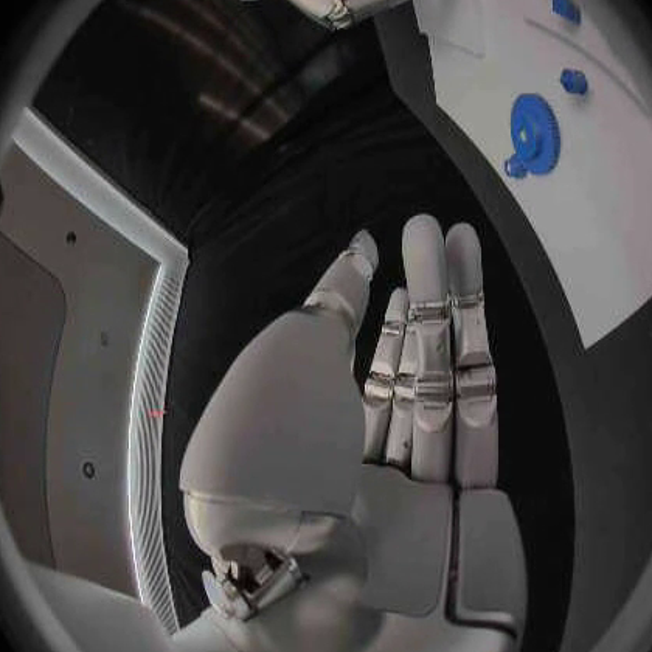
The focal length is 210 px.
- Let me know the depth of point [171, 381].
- 1.27 meters
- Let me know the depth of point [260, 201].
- 1.21 meters
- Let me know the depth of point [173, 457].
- 1.12 meters
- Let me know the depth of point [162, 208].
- 1.21 meters
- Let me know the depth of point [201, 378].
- 1.12 meters
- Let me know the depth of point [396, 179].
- 0.82 meters
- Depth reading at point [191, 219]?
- 1.36 meters
